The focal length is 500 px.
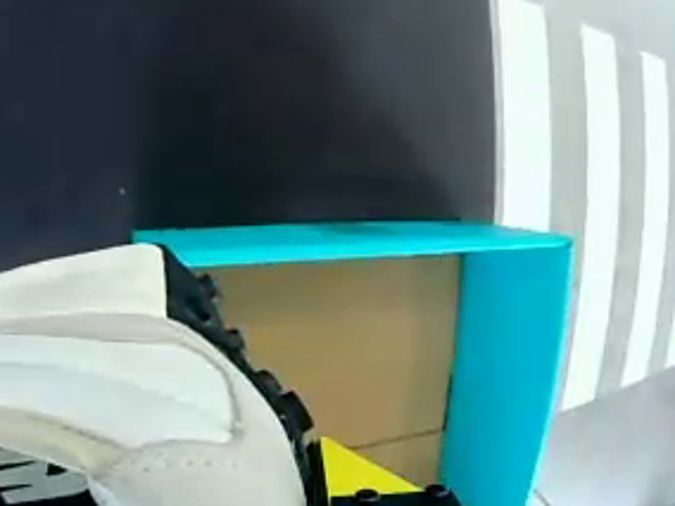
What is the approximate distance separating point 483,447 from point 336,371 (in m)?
0.16

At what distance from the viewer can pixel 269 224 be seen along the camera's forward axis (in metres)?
0.40

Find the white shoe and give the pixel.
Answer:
(39, 409)

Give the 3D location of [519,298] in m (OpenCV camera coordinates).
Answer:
(0.152, 0.037, 0.398)

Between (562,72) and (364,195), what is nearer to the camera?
(364,195)

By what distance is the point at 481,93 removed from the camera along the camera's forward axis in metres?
0.46

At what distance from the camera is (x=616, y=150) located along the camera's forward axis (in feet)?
5.62

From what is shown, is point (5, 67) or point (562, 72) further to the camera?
point (562, 72)

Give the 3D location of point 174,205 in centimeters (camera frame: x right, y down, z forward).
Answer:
(-12.3, -3.6, 36.4)

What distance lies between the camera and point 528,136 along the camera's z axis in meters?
1.51

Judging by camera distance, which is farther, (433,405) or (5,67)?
(433,405)

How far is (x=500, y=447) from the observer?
416 mm

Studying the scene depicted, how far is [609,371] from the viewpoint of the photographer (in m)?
1.90

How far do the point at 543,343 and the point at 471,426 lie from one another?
0.432ft

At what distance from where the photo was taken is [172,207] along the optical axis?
363 millimetres

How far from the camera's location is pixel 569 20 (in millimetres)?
1536

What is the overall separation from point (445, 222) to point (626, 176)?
1700mm

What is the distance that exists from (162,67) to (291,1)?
0.395 feet
